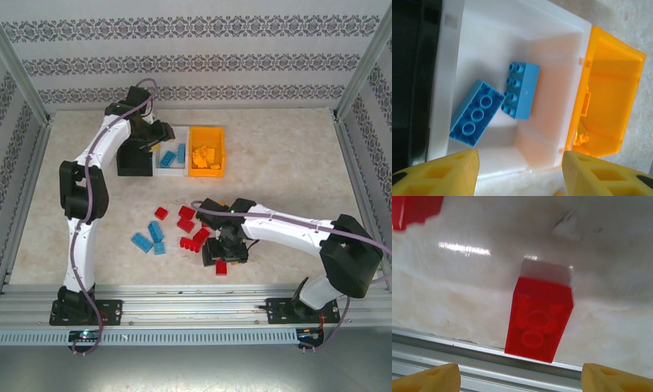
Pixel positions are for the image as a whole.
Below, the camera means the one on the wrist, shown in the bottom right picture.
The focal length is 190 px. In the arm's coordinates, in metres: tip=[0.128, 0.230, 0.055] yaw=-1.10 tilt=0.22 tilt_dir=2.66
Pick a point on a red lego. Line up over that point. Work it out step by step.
Red lego: pixel (539, 318)
Where the gripper would land: (527, 337)
Offset right in the image ≈ 0.006 m
Offset up in the image ≈ 0.015 m
Image right, in the arm's axes = (cos(yaw), sin(yaw)) = (cos(-1.10), sin(-1.10)) = (0.454, -0.891)
Image up, in the arm's axes = (-sin(yaw), cos(yaw)) = (0.891, 0.454)
Move = offset right × image right + offset up × image up = 0.006 × (0.454, -0.891) + 0.015 × (0.891, 0.454) = (0.016, 0.001) m
Target = tip + move = (0.128, 0.230) + (0.016, 0.001) = (0.144, 0.231) m
Distance to move = √(0.016² + 0.001²) = 0.016 m
Lined up before the move (within 0.02 m)? 0.016 < 0.02, so yes
